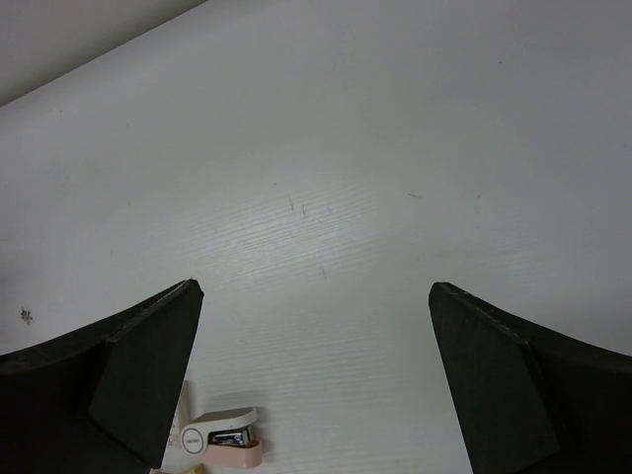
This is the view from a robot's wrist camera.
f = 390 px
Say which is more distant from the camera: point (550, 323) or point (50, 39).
point (50, 39)

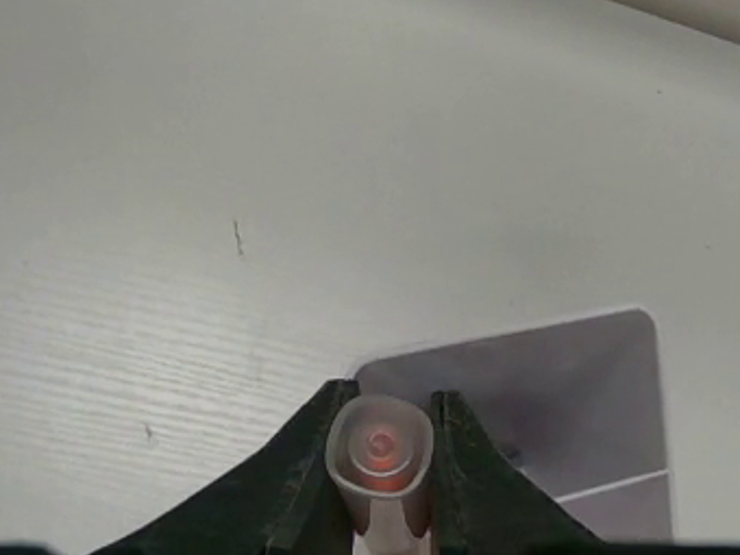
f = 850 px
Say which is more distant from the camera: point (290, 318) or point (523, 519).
point (290, 318)

